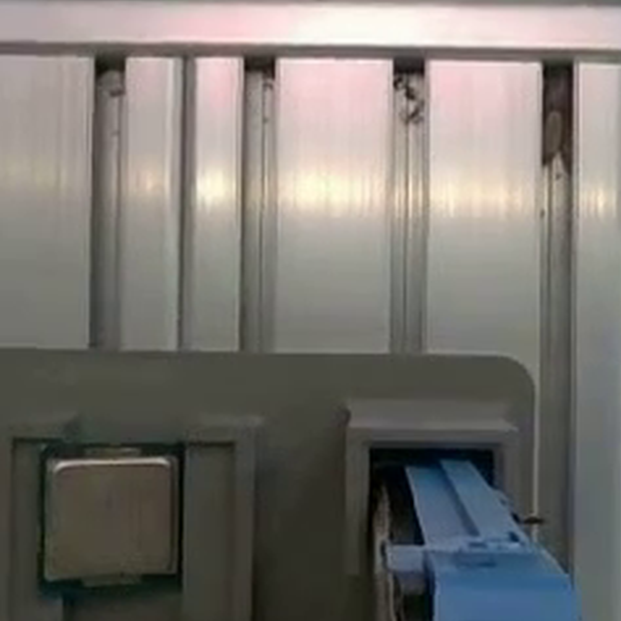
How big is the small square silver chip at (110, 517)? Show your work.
Real size ≈ 3.2 cm
Endpoints: (110, 451), (110, 583)
Size in the image = 583 - 451 = 132 px
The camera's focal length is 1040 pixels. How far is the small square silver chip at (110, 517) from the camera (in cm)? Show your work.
Depth = focal length · real size / size in the image = 1040 · 3.2 / 132 = 25.2 cm
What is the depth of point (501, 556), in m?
0.147
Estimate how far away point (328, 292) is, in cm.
27.7
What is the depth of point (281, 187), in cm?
27.8
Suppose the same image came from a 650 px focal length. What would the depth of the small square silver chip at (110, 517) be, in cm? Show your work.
Depth = focal length · real size / size in the image = 650 · 3.2 / 132 = 15.8 cm
